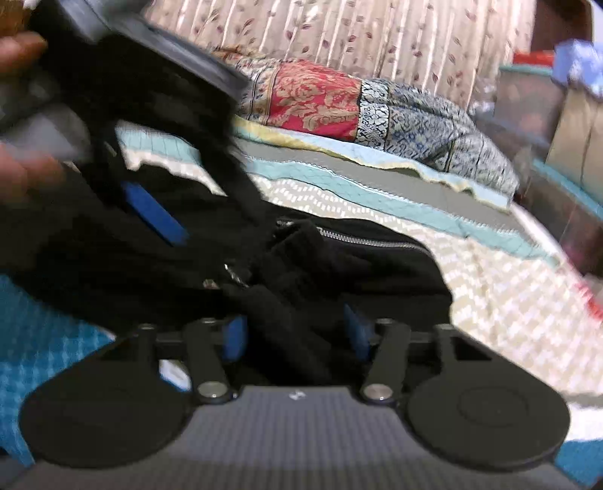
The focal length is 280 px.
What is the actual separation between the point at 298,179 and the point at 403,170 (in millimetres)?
299

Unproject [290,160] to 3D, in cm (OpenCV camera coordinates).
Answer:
(-1.0, -16.6, 55.8)

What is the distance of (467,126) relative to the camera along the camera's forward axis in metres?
0.715

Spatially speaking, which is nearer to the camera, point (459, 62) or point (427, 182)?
point (427, 182)

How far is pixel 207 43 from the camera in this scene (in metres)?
1.170

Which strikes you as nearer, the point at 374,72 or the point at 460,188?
the point at 460,188

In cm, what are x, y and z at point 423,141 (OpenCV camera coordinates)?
(35.1, -27.5, 68.0)

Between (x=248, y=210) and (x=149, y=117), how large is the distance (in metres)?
0.078

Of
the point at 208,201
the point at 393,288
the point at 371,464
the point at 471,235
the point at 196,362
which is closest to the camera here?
the point at 371,464

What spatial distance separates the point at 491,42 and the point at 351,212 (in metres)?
1.362

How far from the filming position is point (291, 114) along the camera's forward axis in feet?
2.232

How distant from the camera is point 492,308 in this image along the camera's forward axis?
0.816 ft

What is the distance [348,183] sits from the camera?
486 millimetres

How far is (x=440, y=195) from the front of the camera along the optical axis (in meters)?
0.535

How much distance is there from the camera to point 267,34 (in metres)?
1.110

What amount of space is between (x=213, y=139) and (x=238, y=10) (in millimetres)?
1479

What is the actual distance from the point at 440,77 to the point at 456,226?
3.541ft

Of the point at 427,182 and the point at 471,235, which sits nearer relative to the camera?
the point at 471,235

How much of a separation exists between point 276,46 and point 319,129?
0.817 metres

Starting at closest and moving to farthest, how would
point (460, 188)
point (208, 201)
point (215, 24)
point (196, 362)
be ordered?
point (196, 362)
point (208, 201)
point (460, 188)
point (215, 24)

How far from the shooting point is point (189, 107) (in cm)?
12.3

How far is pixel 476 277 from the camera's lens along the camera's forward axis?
29.4 cm

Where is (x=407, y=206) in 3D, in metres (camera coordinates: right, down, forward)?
(0.192, -0.061, 0.454)
